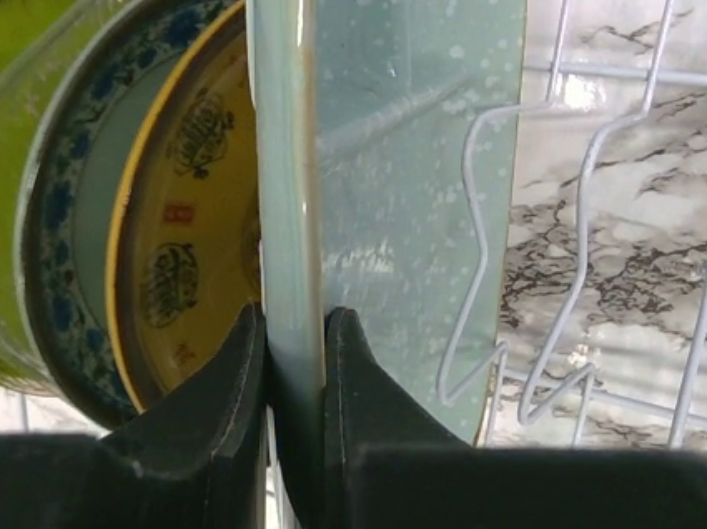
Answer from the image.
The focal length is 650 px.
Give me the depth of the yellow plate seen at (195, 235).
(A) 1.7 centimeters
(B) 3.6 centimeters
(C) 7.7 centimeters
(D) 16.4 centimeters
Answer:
(D) 16.4 centimeters
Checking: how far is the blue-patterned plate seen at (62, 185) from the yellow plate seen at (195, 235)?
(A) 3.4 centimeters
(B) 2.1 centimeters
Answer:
(A) 3.4 centimeters
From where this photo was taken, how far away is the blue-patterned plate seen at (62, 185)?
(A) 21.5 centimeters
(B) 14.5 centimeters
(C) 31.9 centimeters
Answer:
(B) 14.5 centimeters
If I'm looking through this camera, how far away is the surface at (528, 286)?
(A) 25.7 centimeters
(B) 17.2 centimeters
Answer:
(A) 25.7 centimeters
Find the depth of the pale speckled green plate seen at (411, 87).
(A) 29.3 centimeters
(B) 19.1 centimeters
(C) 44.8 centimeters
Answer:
(B) 19.1 centimeters
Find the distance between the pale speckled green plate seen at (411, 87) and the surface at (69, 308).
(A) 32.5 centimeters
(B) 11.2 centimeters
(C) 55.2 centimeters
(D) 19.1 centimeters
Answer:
(B) 11.2 centimeters
